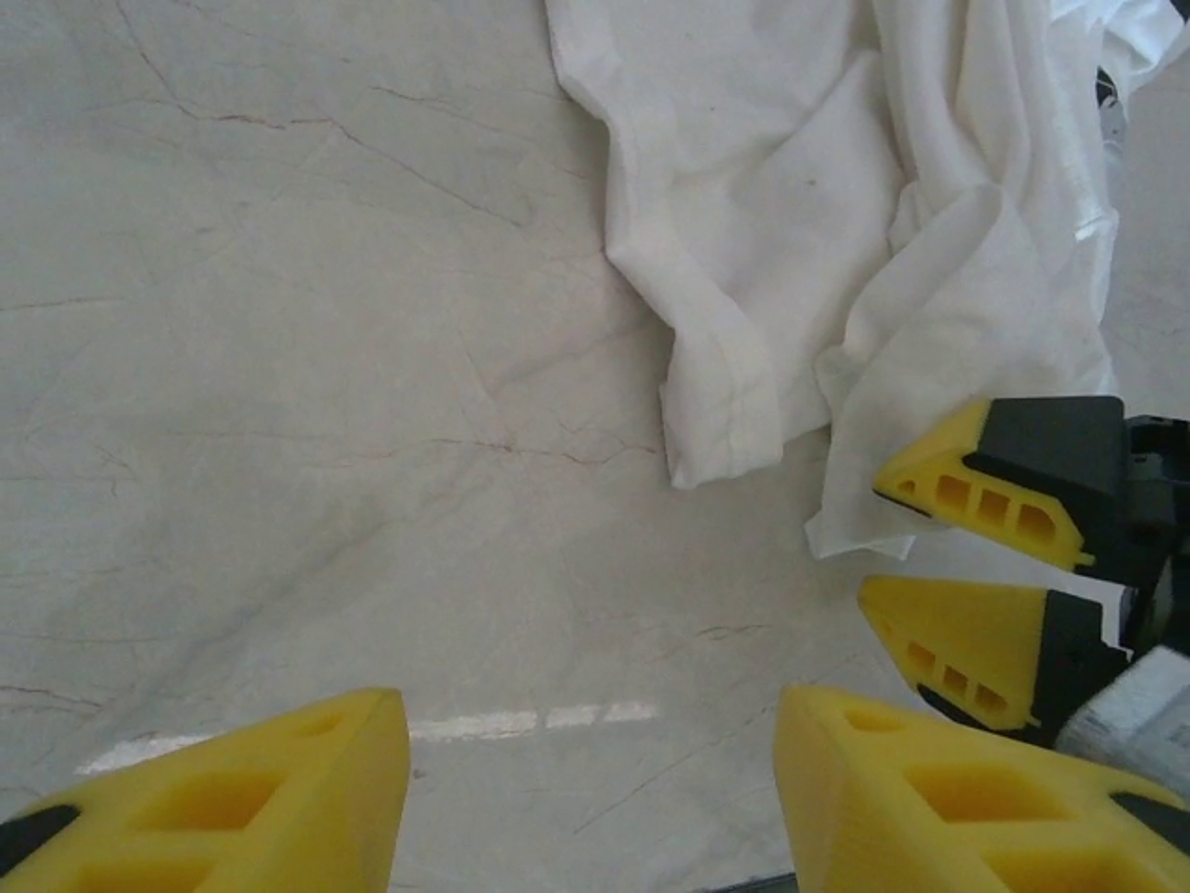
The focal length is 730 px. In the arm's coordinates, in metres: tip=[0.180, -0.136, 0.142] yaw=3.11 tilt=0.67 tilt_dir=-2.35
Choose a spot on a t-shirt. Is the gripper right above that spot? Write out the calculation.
T-shirt: at (781, 207)
Where the gripper would land: (377, 583)
Error right in the picture ≈ 0.134 m
Error up in the picture ≈ 0.120 m
Picture right, in the arm's axes = (cos(yaw), sin(yaw)) = (cos(3.11), sin(3.11)) = (-1.000, 0.032)
Picture up, in the arm's axes = (-sin(yaw), cos(yaw)) = (-0.032, -1.000)
Move = error right · picture right + error up · picture up = 0.134 · (-1.000, 0.032) + 0.120 · (-0.032, -1.000) = (-0.138, -0.116) m
Target = tip + move = (0.180, -0.136) + (-0.138, -0.116) = (0.042, -0.252) m
Distance to move = √((-0.138)² + (-0.116)²) = 0.180 m
Lined up (within 0.02 m)? 0.180 ≥ 0.02, so no
